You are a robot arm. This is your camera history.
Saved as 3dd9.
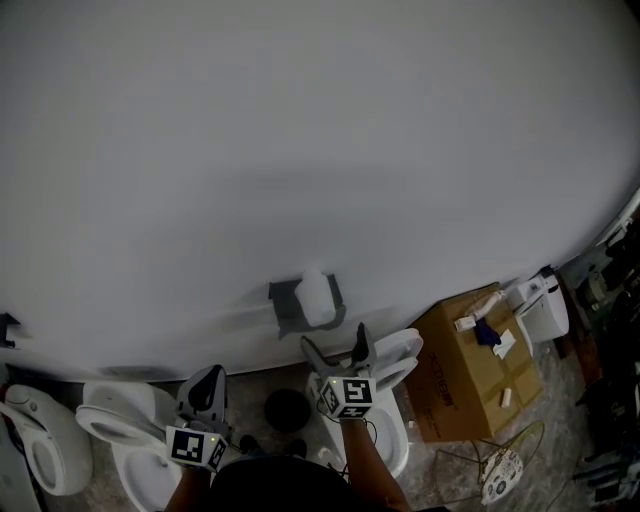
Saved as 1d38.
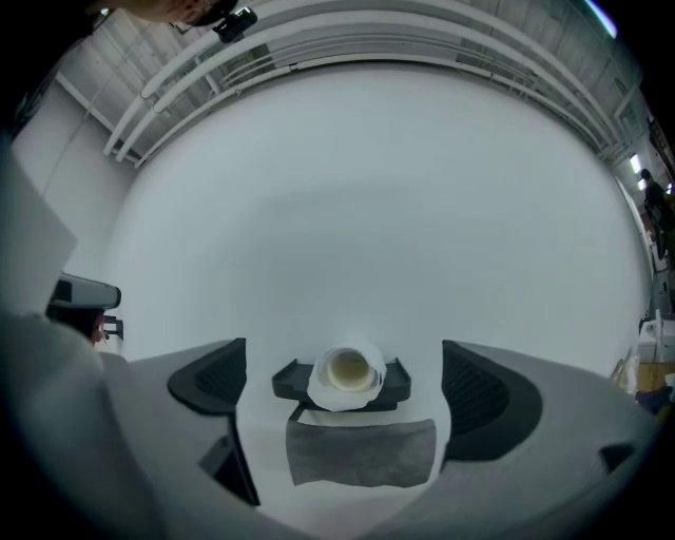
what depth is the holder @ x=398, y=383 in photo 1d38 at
~145 mm

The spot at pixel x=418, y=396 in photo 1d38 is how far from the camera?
~195 mm

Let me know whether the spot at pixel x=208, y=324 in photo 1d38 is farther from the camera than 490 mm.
no

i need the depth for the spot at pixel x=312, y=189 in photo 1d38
~334 mm

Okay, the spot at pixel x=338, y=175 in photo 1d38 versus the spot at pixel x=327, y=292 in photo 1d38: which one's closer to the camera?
the spot at pixel x=327, y=292 in photo 1d38

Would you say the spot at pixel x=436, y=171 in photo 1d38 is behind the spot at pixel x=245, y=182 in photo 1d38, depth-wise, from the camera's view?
no

